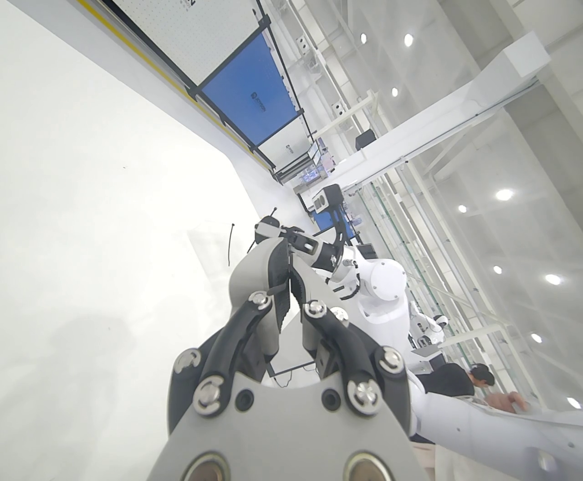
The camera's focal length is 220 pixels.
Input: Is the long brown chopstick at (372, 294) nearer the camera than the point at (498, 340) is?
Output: No long brown chopstick in view, so I can't say.
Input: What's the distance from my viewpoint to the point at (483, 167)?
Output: I'd say 279 cm.
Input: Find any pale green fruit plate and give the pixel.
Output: I don't see any pale green fruit plate in this image.
